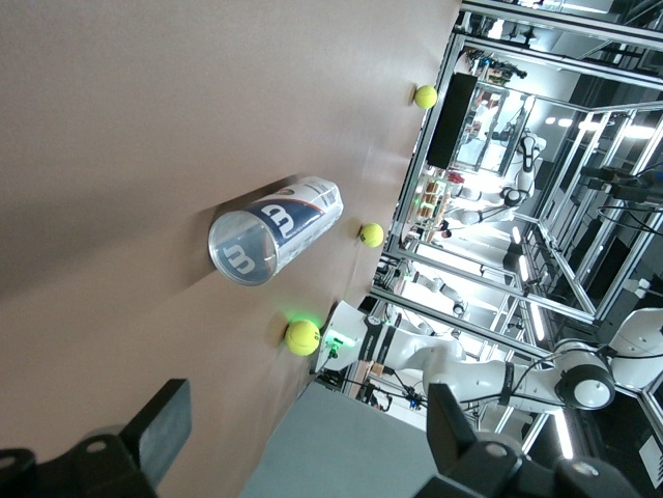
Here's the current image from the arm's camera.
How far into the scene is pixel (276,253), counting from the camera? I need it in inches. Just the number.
15.4
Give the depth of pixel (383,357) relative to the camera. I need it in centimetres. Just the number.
110.2
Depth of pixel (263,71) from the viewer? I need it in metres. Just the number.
0.382
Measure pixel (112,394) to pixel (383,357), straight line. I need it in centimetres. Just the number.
85.2
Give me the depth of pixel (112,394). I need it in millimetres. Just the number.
330
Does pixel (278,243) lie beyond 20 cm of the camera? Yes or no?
Yes
